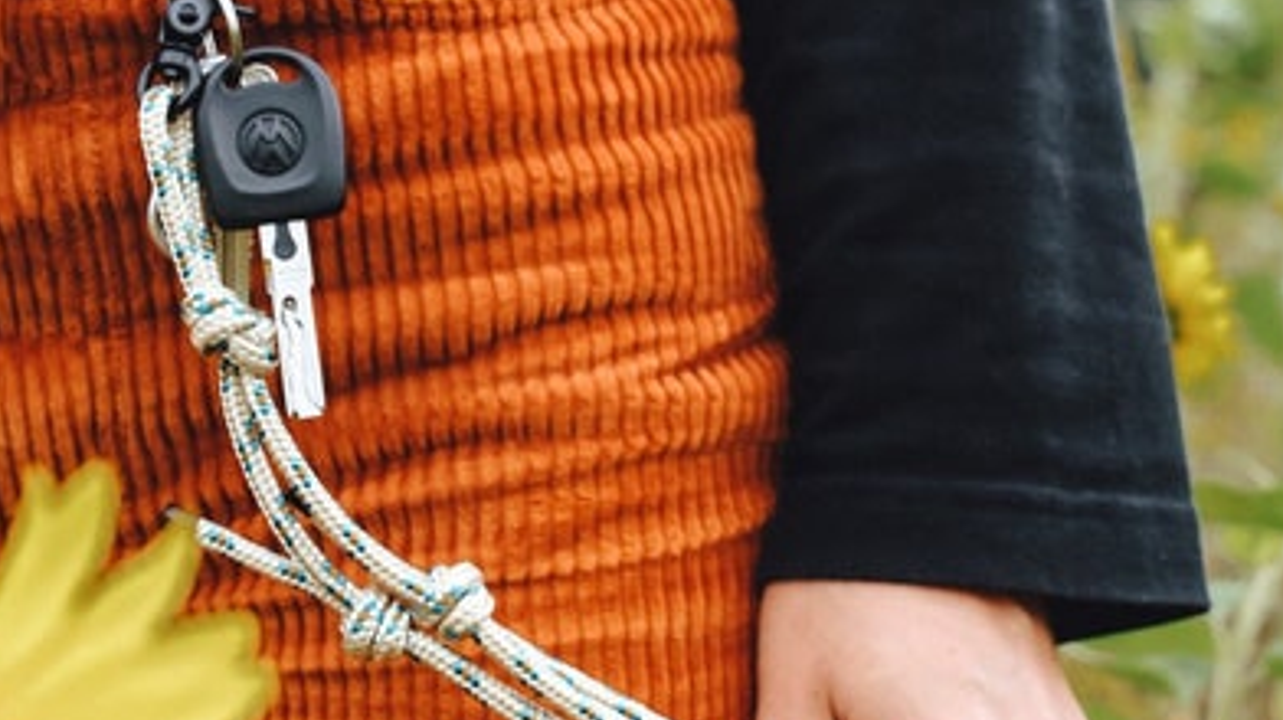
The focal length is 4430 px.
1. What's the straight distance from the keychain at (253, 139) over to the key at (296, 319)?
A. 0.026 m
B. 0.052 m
B
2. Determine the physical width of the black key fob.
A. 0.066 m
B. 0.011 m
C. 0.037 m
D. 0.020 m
C
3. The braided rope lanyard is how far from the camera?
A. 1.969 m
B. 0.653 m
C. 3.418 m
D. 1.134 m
D
